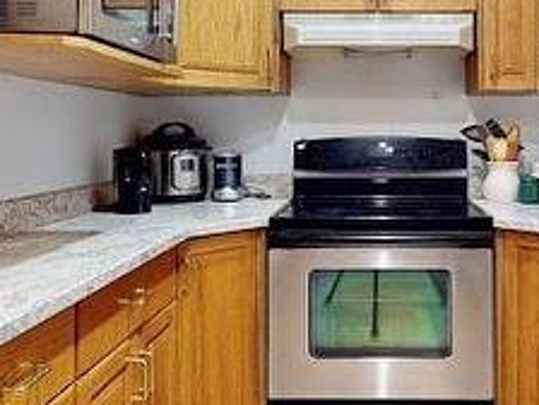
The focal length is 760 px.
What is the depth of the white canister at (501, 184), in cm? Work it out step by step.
Edge pixels: (500, 161), (500, 203)
Real span ≈ 16.6 cm
Apparent span = 203 - 161 = 42 px
Depth = focal length × real span / apparent span = 760 × 16.6 / 42 = 300.4 cm
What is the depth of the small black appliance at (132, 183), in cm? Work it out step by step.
Edge pixels: (129, 145), (135, 214)
Real span ≈ 23.9 cm
Apparent span = √((135 - 129)² + (214 - 145)²) = 69 px
Depth = focal length × real span / apparent span = 760 × 23.9 / 69 = 263.2 cm
